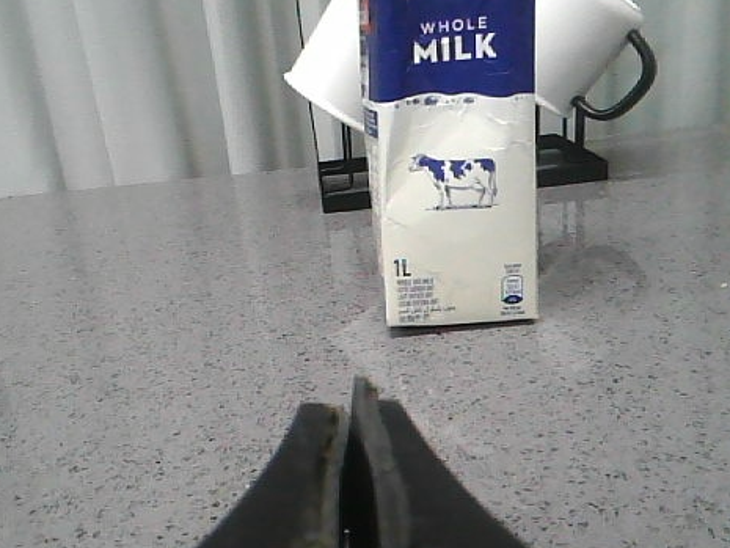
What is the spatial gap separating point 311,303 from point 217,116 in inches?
15.92

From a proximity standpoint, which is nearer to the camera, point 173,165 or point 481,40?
point 481,40

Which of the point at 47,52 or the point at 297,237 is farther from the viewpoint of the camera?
the point at 47,52

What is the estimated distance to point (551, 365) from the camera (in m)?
0.34

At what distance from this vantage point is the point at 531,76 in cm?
33.6

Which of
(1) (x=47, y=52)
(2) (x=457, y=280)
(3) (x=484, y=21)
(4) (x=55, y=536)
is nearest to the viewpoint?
(4) (x=55, y=536)

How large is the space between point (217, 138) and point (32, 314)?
14.42 inches

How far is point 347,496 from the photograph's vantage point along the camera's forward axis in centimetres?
10.7

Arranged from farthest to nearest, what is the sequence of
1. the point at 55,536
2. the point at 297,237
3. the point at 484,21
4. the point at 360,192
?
the point at 360,192
the point at 297,237
the point at 484,21
the point at 55,536

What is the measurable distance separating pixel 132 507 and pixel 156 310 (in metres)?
0.19

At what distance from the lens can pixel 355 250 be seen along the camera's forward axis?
512 millimetres

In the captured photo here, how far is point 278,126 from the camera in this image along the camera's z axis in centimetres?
78.1

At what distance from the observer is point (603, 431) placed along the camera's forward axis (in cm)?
28.6

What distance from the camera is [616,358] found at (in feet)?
1.10

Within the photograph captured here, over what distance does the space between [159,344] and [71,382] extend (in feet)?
0.16

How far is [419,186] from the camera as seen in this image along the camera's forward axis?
35.2cm

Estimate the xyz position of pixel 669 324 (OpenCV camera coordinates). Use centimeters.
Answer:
(14.1, 2.3, 36.2)

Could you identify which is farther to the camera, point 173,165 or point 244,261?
point 173,165

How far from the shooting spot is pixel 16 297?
0.49 metres

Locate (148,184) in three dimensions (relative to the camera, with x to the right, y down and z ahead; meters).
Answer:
(-0.219, -0.090, 0.772)

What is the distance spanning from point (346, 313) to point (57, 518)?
18.6cm

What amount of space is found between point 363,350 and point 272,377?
46 mm

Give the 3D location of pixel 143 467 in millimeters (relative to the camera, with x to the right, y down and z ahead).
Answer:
(-84, 73, 292)
